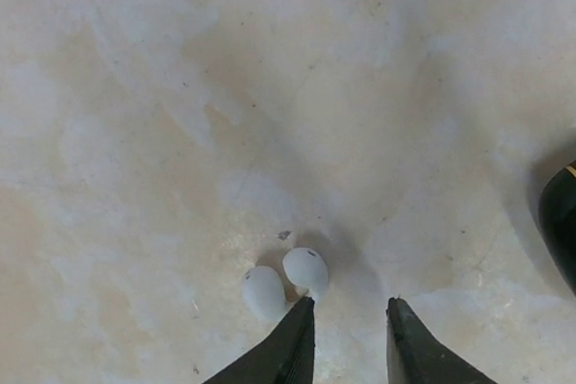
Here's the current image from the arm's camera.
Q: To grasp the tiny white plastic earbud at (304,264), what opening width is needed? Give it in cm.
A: 1.7
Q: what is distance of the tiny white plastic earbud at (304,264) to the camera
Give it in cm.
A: 16.2
